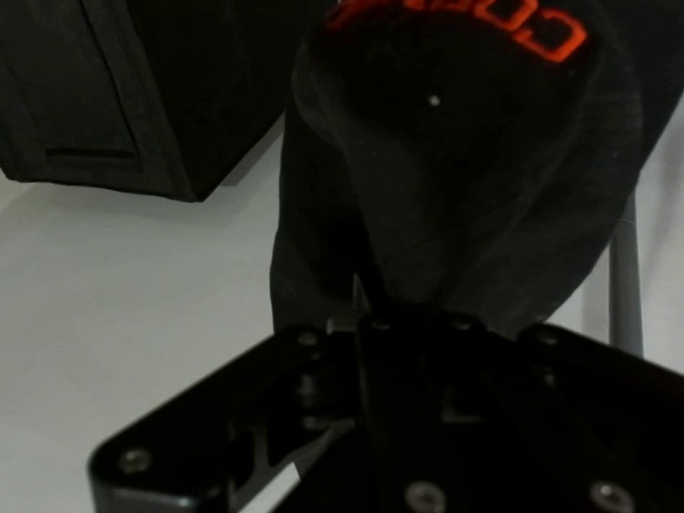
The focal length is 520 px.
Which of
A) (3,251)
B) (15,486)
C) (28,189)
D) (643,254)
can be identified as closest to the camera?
(15,486)

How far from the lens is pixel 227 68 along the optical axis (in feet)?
2.95

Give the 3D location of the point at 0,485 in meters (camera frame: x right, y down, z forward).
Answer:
(-0.440, 0.296, 0.641)

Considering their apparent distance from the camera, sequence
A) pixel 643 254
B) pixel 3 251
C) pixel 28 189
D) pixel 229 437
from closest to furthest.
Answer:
1. pixel 229 437
2. pixel 643 254
3. pixel 3 251
4. pixel 28 189

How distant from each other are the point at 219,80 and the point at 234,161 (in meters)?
0.14

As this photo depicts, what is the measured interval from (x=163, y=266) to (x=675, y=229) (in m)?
0.83

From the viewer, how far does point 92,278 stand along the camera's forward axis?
3.078ft

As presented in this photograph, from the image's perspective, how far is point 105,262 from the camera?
97.0cm

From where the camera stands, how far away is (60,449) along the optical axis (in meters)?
0.67

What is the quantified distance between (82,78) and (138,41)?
15.1 cm

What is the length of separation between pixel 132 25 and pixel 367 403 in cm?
75.3

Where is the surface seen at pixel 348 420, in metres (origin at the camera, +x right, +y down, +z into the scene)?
(0.001, 0.039, 0.125)

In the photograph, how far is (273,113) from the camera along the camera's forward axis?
3.479 ft

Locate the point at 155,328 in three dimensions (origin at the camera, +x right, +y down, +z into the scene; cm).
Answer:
(-30.0, 11.5, 81.9)

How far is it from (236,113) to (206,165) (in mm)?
126

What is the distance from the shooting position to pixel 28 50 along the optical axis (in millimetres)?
798

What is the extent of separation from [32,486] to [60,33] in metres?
0.64

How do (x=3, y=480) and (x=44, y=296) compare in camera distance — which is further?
(x=44, y=296)

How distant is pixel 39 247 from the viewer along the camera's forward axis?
1.04 meters

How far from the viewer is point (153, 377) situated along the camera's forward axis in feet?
2.44

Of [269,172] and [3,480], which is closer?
[3,480]

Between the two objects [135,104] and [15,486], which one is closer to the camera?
[15,486]

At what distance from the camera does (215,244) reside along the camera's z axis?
3.151ft
